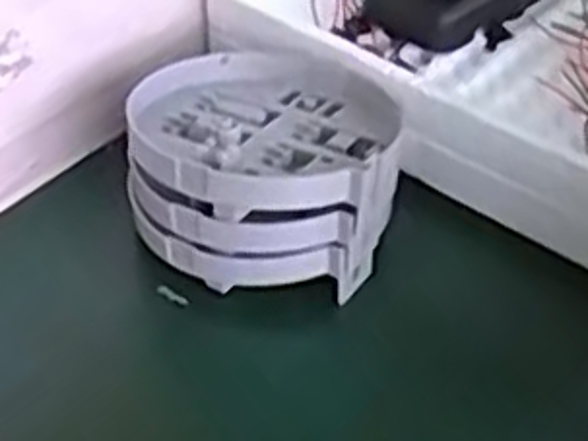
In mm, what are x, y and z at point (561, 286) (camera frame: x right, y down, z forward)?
(110, 27, 465)

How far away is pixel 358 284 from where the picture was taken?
44.4 centimetres

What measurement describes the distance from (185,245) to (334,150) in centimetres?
6.8

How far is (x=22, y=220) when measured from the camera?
47.5 centimetres

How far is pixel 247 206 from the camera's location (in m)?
0.409

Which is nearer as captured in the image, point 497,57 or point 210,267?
point 210,267

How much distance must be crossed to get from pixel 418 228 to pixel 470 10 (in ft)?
0.332

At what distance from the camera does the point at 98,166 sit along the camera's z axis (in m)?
0.507

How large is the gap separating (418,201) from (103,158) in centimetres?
14.2

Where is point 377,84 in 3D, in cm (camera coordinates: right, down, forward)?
(3.4, -5.5, 46.7)

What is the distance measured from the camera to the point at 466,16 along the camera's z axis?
19.50 inches

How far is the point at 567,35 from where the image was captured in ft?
1.644

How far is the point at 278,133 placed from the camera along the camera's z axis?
0.449 m

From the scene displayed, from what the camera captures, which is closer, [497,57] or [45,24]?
[45,24]

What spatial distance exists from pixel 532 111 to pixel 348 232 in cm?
10.8

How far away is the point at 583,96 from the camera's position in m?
0.470

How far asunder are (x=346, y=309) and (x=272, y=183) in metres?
0.071

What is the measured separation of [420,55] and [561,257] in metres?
0.107

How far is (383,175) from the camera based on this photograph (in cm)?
42.1

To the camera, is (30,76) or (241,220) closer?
(241,220)

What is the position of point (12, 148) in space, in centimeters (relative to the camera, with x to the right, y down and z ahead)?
(-11.4, -2.9, 46.5)
